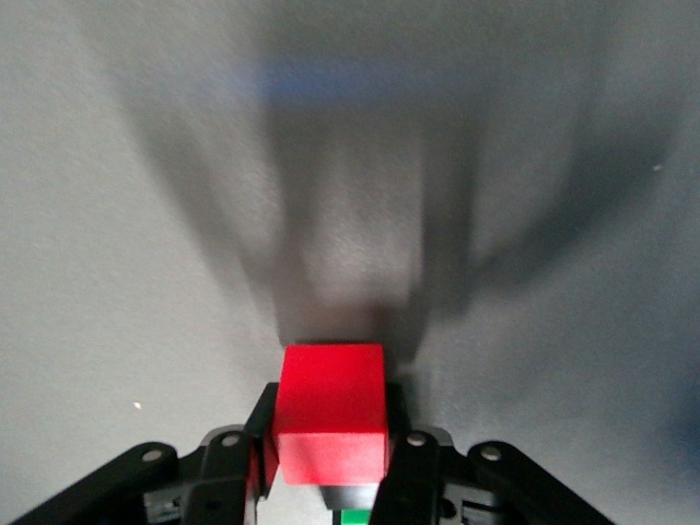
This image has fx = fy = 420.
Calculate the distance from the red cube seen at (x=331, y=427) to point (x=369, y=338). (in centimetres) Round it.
4 centimeters

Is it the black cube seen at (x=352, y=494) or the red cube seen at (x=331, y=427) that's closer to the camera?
the red cube

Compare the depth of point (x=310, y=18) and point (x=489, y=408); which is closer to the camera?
point (x=310, y=18)

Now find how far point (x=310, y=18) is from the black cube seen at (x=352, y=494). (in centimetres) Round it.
15 centimeters

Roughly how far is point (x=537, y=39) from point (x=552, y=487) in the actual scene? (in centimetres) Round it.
10 centimeters

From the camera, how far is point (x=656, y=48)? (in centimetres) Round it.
9 centimeters

